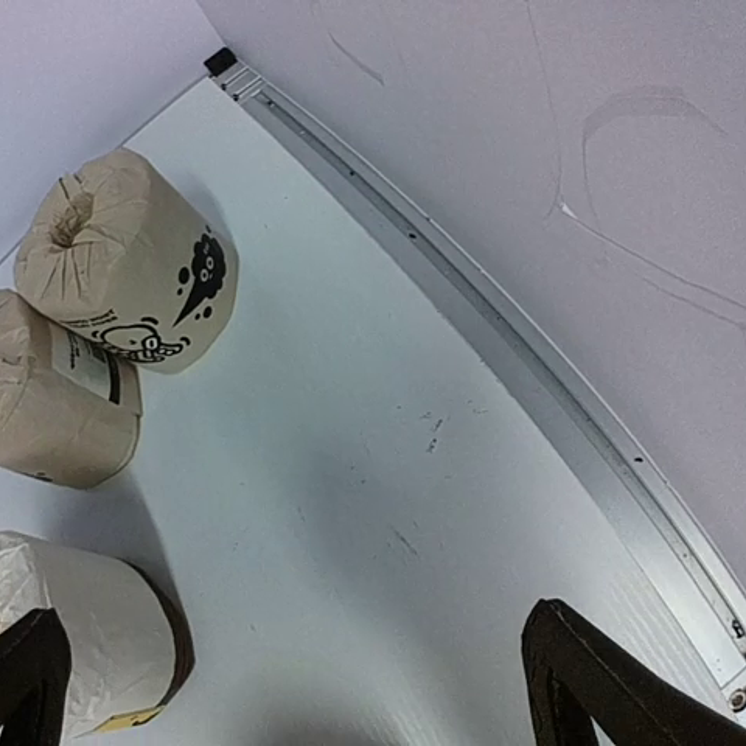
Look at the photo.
### The gripper must shift which way to line up with the white roll, left or right?
Left

### How distant is the metal rail from the gripper fingertips?
25.1cm

### Please estimate how far the tan rolls lies ahead of the gripper tips along its pointing axis.
17.7cm

